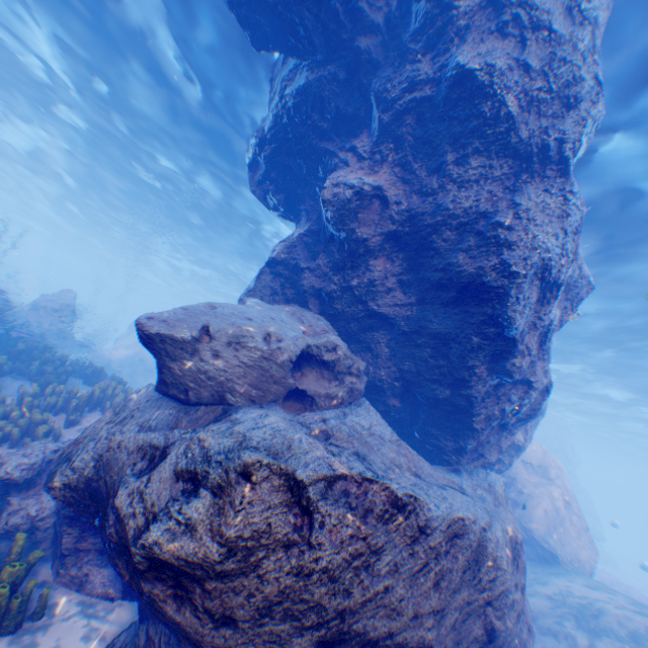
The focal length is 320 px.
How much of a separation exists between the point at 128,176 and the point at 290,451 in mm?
23718

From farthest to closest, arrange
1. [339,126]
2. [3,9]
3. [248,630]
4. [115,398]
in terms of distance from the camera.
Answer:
[3,9], [115,398], [339,126], [248,630]

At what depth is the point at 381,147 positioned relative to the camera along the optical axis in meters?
6.45

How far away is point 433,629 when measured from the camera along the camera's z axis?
3572mm

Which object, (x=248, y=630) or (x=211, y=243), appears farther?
(x=211, y=243)

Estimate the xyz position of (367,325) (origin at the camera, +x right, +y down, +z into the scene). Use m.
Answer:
(0.94, 0.03, 7.07)

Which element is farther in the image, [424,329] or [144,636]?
[424,329]

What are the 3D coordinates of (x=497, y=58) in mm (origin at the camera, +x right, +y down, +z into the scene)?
(2786, -4265, 5199)

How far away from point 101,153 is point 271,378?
21442mm

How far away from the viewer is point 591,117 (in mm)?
5551

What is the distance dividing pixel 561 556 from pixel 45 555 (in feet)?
49.3

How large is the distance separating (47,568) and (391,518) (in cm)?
517

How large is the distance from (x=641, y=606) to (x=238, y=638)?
12139 millimetres

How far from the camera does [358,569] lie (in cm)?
316

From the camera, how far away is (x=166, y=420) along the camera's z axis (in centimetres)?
445

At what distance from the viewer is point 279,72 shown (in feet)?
22.7

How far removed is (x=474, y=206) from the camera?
5723 millimetres

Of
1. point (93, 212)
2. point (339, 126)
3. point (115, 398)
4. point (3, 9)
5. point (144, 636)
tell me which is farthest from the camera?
point (93, 212)

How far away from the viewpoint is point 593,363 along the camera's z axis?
21453 millimetres

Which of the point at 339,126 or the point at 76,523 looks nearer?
the point at 76,523

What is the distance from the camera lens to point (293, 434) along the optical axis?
12.2 ft

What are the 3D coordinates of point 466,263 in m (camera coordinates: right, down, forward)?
(2.49, -1.05, 5.66)

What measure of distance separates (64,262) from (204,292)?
50260mm
